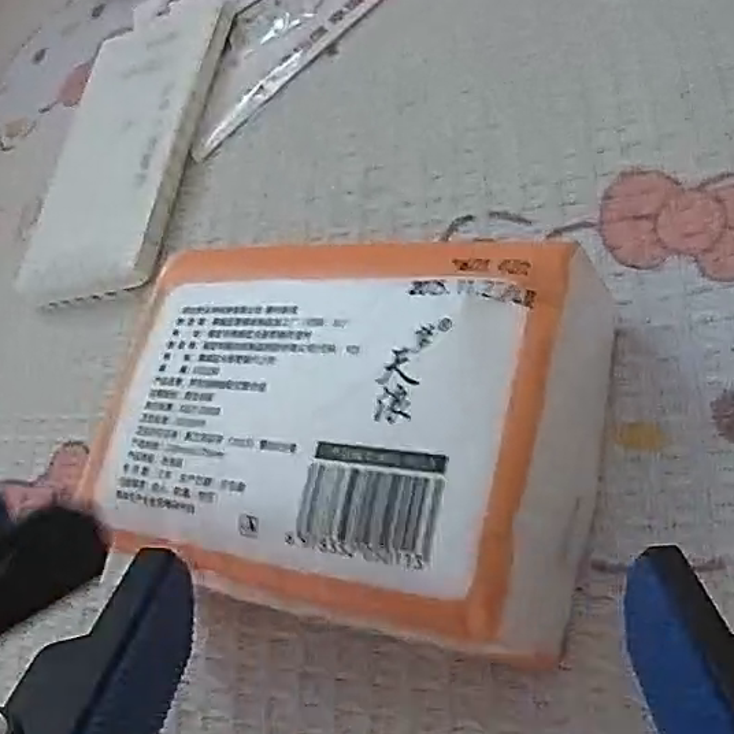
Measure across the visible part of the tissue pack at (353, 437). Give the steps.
Actual size ≈ 7.7 cm
Endpoints: (312, 615), (399, 242)
Apparent size = √((399 - 312)² + (615 - 242)²) = 383 px
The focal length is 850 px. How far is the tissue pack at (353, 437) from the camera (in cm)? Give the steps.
Depth = focal length × actual size / apparent size = 850 × 7.7 / 383 = 17.1 cm
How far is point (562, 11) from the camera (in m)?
0.253
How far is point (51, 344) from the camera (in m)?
0.298
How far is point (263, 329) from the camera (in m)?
0.182
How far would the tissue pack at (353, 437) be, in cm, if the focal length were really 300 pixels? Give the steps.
Depth = focal length × actual size / apparent size = 300 × 7.7 / 383 = 6.0 cm
